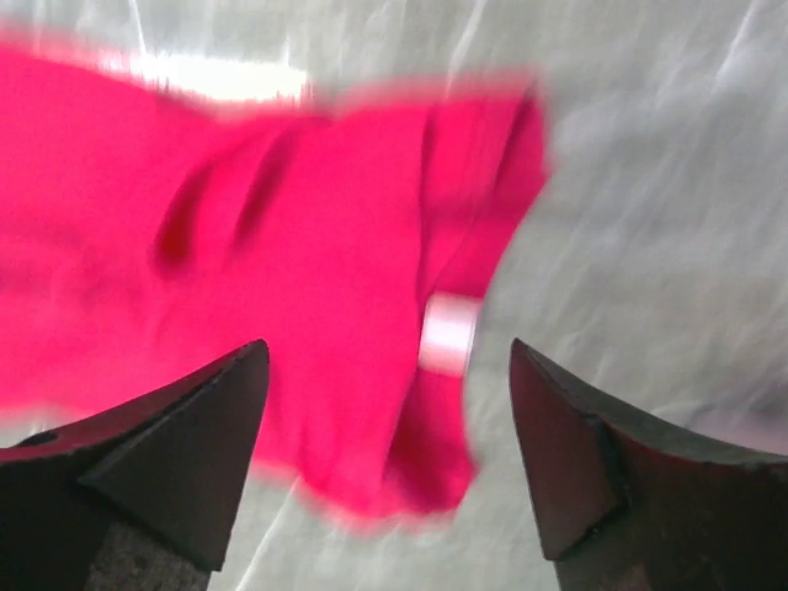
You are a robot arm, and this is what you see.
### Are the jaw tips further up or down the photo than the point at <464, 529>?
up

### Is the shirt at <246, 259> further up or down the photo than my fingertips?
up

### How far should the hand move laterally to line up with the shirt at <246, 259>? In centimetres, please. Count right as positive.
-7.8

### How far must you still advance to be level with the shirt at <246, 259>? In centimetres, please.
9.4

